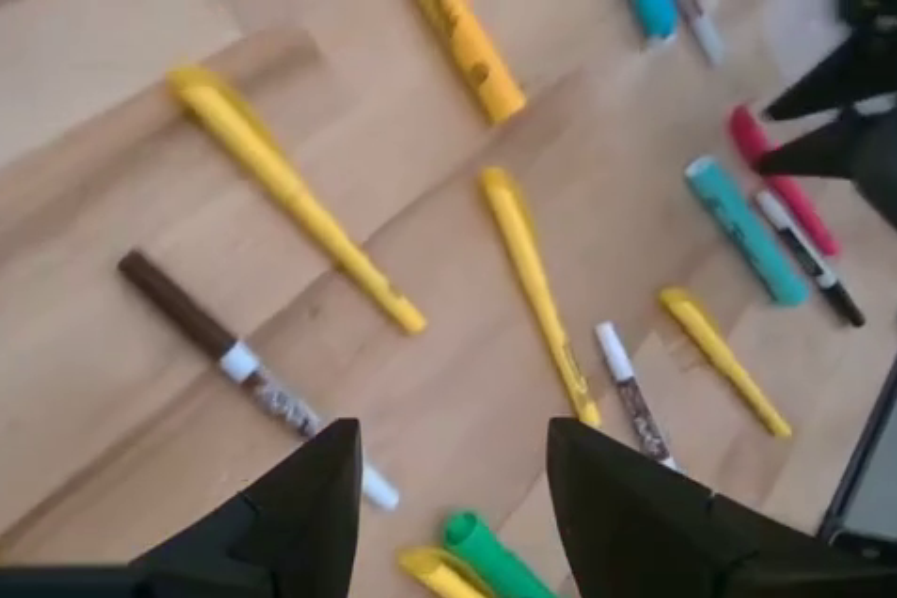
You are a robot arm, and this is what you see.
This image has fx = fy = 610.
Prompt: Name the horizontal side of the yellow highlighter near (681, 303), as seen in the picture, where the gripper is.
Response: left

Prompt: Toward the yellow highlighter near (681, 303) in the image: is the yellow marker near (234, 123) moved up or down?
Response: down

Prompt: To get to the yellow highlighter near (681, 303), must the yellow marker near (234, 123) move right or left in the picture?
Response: right

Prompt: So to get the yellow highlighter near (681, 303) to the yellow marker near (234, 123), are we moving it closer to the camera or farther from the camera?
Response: closer

